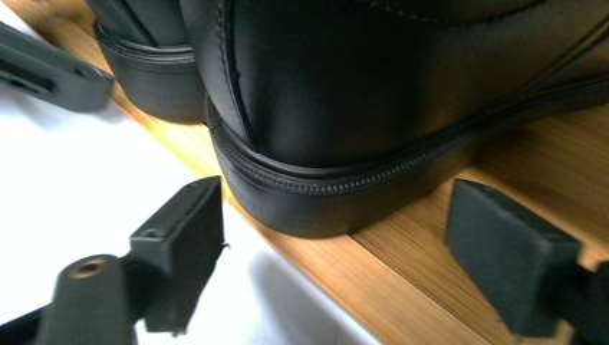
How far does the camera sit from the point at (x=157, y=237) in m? 0.061 meters
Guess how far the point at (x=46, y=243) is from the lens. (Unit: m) 0.127 meters
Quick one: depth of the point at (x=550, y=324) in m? 0.061 meters
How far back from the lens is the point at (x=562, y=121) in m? 0.138 meters
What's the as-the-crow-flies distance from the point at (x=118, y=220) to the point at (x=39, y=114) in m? 0.091 meters
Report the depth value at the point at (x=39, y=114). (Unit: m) 0.165 meters
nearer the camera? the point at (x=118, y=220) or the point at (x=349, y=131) The point at (x=349, y=131)
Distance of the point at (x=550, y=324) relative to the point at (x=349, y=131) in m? 0.058 meters
